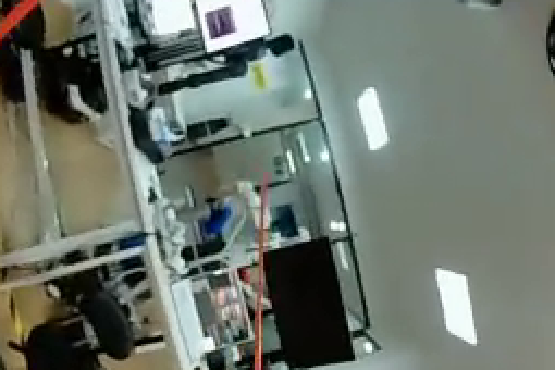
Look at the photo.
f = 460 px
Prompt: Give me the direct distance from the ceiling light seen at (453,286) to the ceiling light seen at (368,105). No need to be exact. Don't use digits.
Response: two hundred seven centimetres

